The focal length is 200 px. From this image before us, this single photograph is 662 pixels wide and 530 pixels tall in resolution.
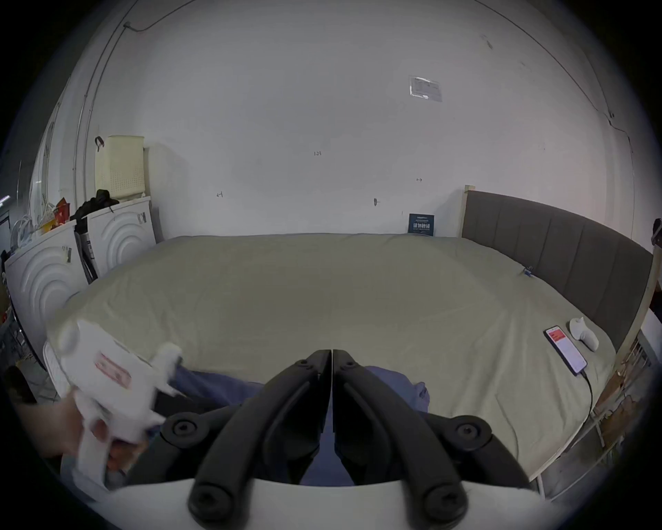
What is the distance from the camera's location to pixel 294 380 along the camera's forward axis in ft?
0.236

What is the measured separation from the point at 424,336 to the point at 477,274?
1.302ft

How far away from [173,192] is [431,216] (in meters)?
1.788

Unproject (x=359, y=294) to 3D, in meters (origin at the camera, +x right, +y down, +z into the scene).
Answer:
(0.070, 0.072, 0.483)

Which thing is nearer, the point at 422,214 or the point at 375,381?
the point at 375,381

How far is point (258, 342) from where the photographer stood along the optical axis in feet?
1.068

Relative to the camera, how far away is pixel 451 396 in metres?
0.213

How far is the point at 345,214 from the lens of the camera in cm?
112.6

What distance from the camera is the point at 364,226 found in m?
1.150

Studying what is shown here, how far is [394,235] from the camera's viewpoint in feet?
3.479

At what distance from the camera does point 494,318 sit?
35.1 cm

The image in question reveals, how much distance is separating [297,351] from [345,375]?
264 millimetres

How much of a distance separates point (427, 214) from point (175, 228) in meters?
1.782

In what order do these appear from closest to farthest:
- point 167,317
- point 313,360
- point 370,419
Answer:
point 370,419
point 313,360
point 167,317

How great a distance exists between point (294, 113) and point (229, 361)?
1.206m

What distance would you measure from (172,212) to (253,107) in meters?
0.932

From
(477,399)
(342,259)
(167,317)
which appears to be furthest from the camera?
(342,259)

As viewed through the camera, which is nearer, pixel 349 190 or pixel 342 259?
pixel 342 259

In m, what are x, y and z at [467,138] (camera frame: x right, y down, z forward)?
(0.894, -0.829, 0.900)

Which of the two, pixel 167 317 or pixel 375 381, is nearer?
pixel 375 381

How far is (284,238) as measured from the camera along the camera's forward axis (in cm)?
101.4

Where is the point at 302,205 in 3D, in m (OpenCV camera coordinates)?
(-0.167, -0.350, 1.108)

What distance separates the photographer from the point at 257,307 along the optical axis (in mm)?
426
